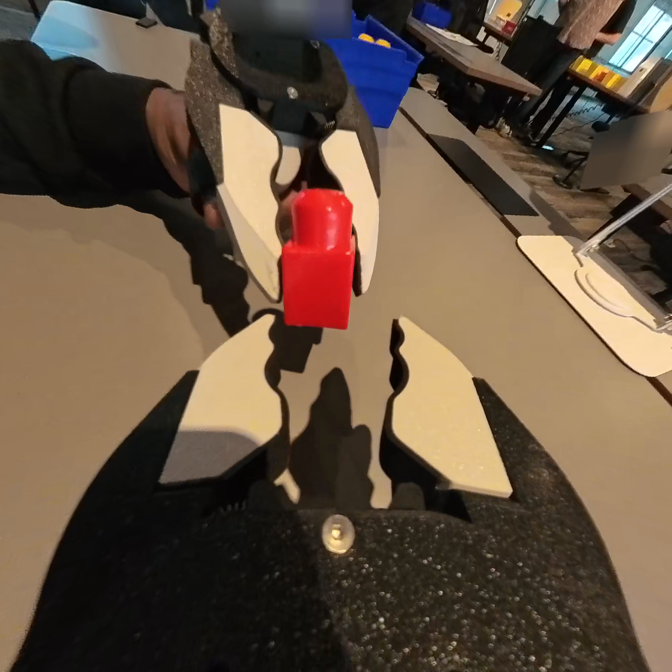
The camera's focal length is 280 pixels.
How long would a straight line from the spot at x=85, y=158 to the spot at x=261, y=131 be? (Unit: cm) 15.4 cm
How long would a straight line from the spot at x=564, y=440 to the spot at x=117, y=305 be? (Unit: cm) 35.3 cm
How long would a straight line from the spot at x=61, y=497 to the spot at x=271, y=260 be? (Unit: cm) 14.8 cm
Report the depth value at the spot at x=117, y=305. (Unit: cm) 19.3 cm
Need the closer of the spot at x=85, y=158 and the spot at x=261, y=131 to the camera. the spot at x=261, y=131
Could you check which is nearer to the camera, the spot at x=521, y=56 or the spot at x=61, y=497? the spot at x=61, y=497
